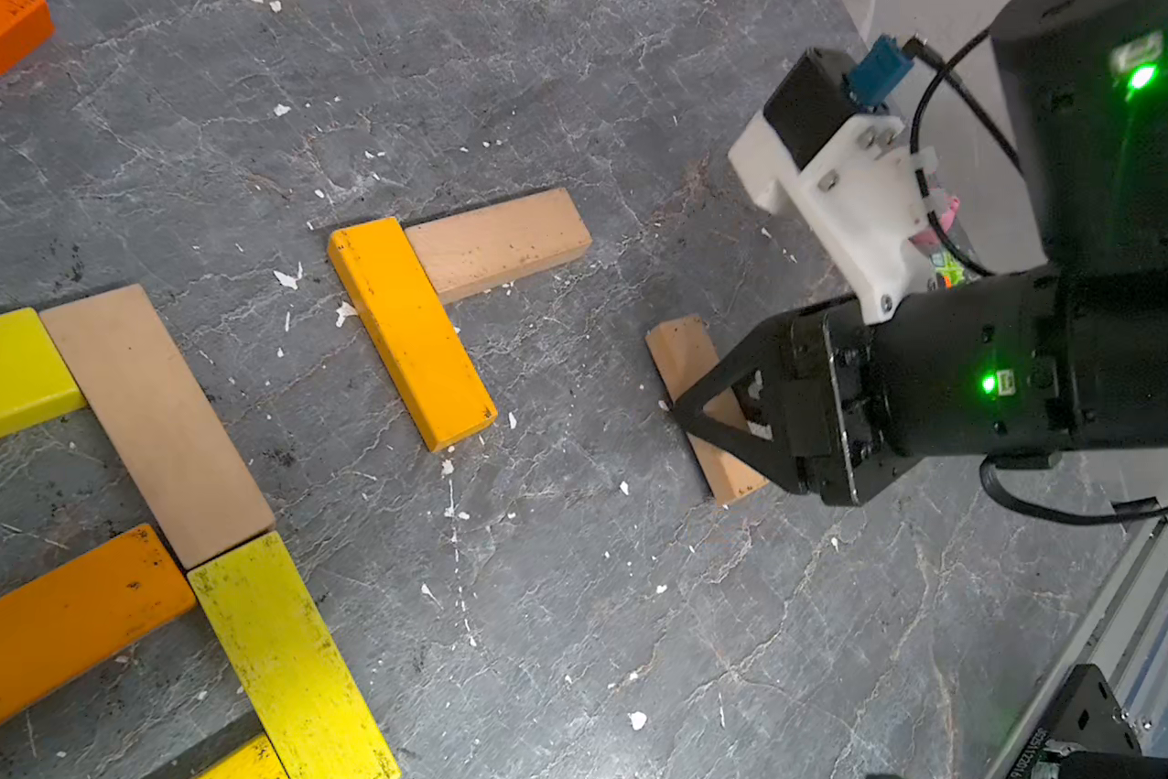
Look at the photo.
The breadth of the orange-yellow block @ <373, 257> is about 3.1 cm.
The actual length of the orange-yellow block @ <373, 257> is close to 9.0 cm.
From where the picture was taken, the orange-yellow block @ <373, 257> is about 24.7 cm away.
